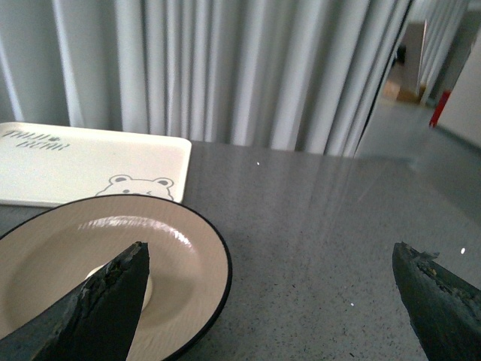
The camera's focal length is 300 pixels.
To be level with the plate at [49, 253], the gripper must still advance 14.7cm.
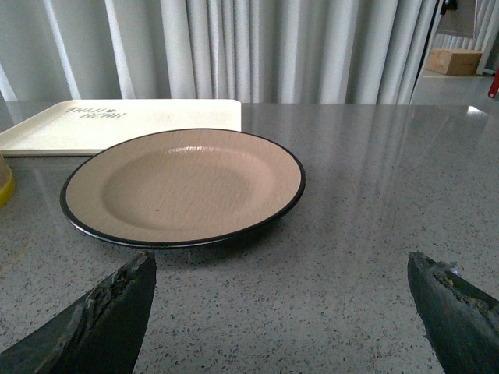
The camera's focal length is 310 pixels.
To be level with the plate at [179, 188], the gripper must still advance 21.3cm.
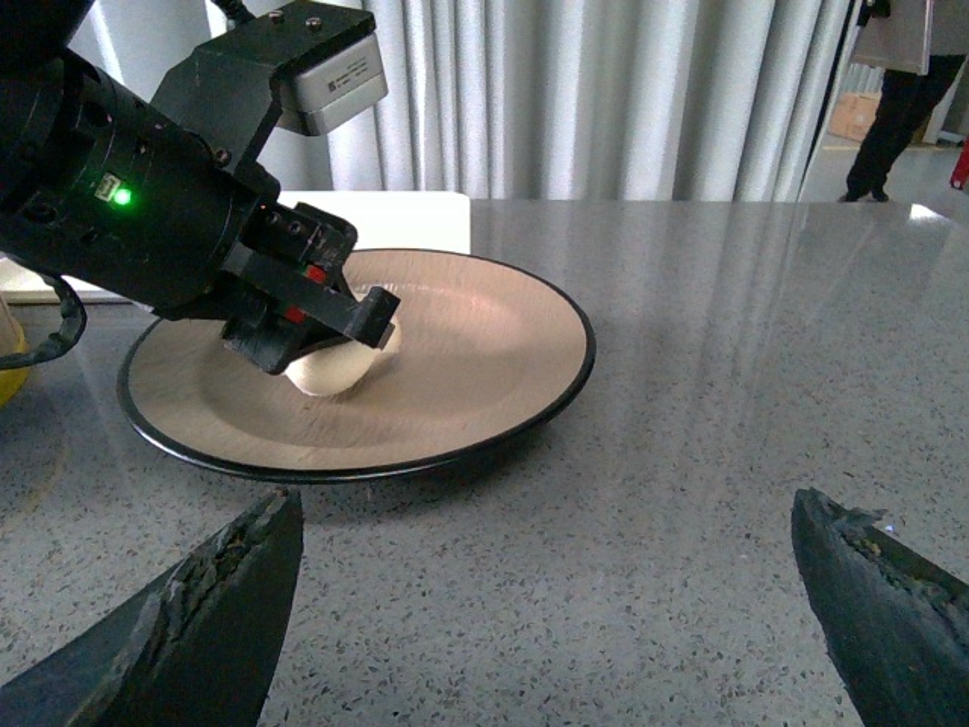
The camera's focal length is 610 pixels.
To be level with the plate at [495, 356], the gripper must still advance 21.2cm.
